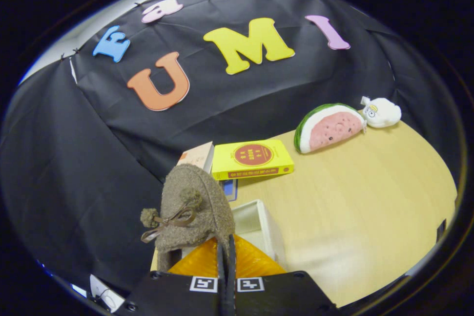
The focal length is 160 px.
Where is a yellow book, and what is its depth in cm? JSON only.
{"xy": [246, 159], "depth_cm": 52.9}
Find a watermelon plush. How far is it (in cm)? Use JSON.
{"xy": [333, 122], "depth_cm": 44.6}
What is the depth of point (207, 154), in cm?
61.9
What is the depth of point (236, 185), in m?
0.57
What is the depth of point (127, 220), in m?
0.71
